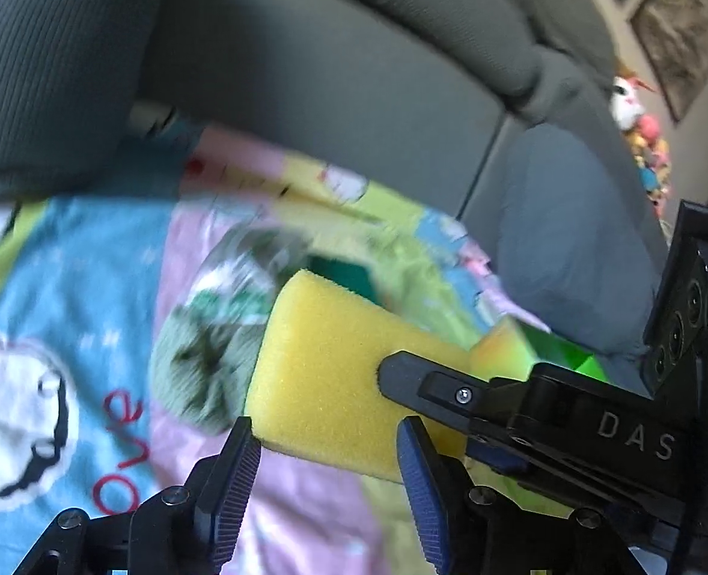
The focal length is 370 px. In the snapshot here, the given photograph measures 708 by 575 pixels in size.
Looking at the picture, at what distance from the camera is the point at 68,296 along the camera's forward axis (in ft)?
0.623

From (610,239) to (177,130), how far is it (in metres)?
0.756

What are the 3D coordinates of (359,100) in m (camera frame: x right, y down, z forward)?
(0.012, -0.279, 0.501)

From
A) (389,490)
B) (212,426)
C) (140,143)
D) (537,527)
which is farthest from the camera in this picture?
(140,143)

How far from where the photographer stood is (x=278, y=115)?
1.525 ft

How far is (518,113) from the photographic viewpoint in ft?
2.048

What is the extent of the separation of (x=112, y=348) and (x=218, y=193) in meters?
0.285

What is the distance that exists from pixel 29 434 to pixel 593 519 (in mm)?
219

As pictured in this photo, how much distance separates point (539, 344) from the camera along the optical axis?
0.350 m

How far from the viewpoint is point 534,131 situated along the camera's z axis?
1.938 feet

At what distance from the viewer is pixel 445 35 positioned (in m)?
0.472

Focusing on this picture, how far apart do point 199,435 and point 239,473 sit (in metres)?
0.104

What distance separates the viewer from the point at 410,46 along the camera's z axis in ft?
1.612

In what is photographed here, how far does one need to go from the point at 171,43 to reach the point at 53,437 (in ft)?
1.512

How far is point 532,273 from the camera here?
1.850 ft

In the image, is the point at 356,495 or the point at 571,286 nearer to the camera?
the point at 356,495

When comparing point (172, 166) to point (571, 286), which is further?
point (571, 286)

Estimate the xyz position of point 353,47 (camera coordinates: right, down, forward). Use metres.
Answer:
(0.005, -0.352, 0.458)

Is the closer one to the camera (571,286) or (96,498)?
(96,498)

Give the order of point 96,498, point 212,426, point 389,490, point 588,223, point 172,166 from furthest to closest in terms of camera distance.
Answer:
1. point 588,223
2. point 172,166
3. point 389,490
4. point 212,426
5. point 96,498

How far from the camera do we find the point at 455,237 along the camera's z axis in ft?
2.155

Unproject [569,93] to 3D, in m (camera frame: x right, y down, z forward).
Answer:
(0.428, -0.396, 0.573)

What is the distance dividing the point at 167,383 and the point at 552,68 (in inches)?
31.01
